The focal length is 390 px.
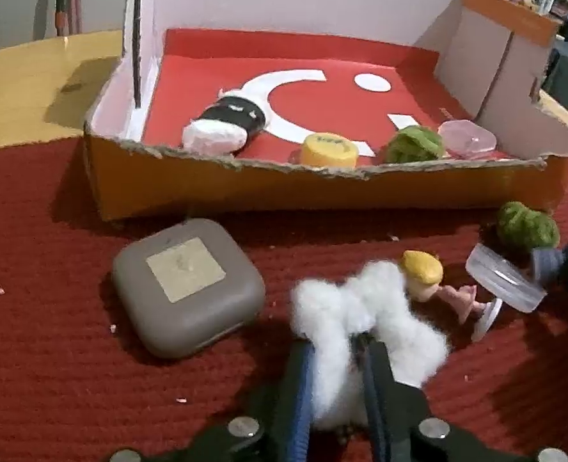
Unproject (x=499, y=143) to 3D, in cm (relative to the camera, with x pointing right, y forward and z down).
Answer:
(16.8, 27.1, -7.2)

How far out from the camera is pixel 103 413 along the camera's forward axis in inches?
4.25

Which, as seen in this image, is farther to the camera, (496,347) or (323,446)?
(496,347)

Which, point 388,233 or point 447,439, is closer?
point 447,439

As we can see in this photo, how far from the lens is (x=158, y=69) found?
0.28m

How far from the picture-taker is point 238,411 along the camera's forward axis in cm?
11.5

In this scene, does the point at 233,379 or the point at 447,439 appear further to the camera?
the point at 233,379

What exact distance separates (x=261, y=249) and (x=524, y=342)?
12.3cm

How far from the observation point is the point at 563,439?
0.360 feet

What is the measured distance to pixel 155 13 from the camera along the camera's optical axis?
27.0 cm

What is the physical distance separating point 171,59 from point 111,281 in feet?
0.72

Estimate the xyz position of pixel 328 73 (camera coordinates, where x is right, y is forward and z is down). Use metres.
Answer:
(0.035, 0.316, -0.135)

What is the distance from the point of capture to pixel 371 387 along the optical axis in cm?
9.4

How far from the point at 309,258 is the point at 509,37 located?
247mm

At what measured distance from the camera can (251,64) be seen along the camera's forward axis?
0.995ft

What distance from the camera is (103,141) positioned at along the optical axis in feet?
0.43

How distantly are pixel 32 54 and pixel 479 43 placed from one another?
1.447 ft

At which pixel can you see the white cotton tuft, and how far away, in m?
(370, 315), 0.127 m
